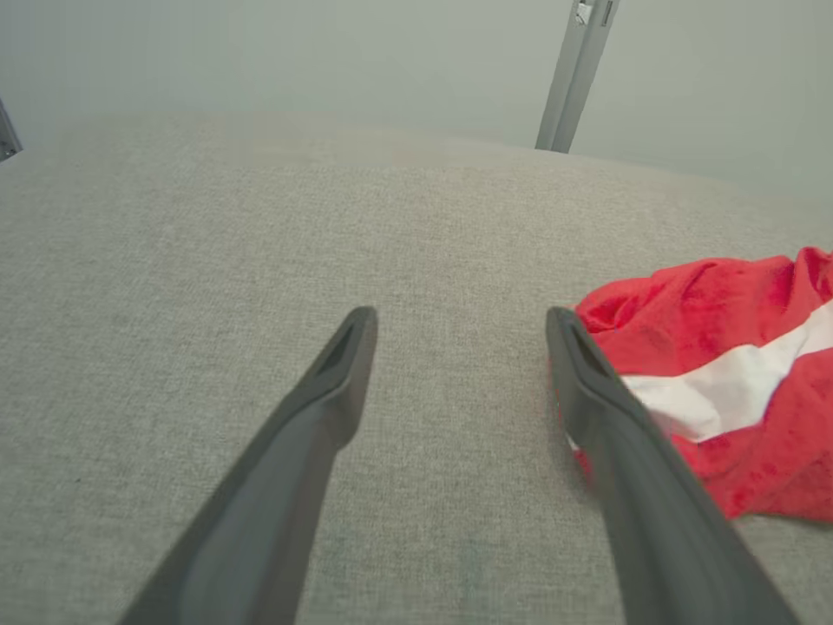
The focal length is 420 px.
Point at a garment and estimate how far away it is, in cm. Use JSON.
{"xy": [812, 365], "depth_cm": 18.6}
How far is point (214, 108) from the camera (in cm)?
72.4
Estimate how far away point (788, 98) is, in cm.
70.7
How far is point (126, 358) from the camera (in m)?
0.185
